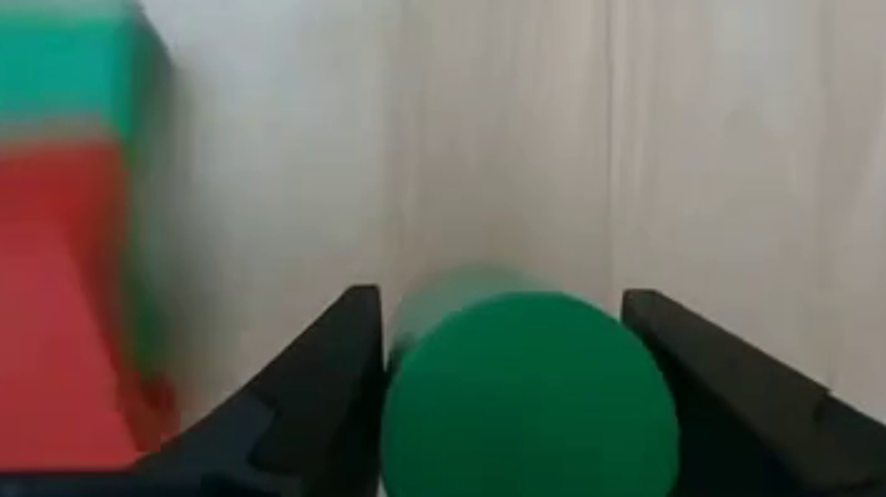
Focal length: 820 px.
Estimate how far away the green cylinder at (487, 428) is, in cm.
7.6
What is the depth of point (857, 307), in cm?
17.1
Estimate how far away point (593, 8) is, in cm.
16.9
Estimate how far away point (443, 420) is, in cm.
7.5
